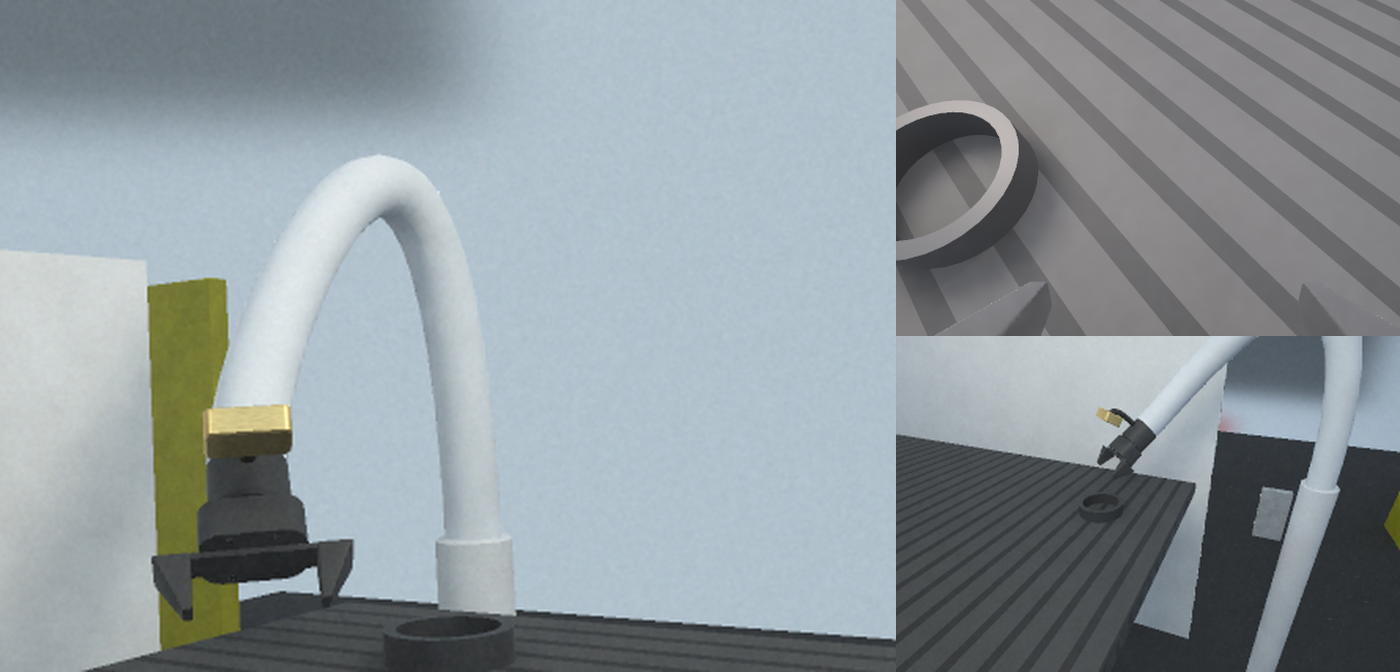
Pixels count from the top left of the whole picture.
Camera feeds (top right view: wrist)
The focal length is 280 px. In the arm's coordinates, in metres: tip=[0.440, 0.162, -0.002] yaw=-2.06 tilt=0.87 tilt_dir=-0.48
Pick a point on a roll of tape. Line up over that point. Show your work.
Roll of tape: at (992, 207)
Going straight down, the gripper lands at: (1176, 299)
Gap right in the image ≈ -0.090 m
Gap up in the image ≈ 0.040 m
Image right, in the arm's axes = (cos(yaw), sin(yaw)) = (cos(-2.06), sin(-2.06)) = (-0.470, -0.883)
Image up, in the arm's axes = (-sin(yaw), cos(yaw)) = (0.883, -0.470)
Move = gap right × image right + gap up × image up = -0.090 × (-0.470, -0.883) + 0.040 × (0.883, -0.470) = (0.078, 0.061) m
Target = tip + move = (0.440, 0.162) + (0.078, 0.061) = (0.518, 0.223) m
Distance to move = √(0.078² + 0.061²) = 0.099 m
Lined up before moving (within 0.02 m)? 0.099 ≥ 0.02, so no
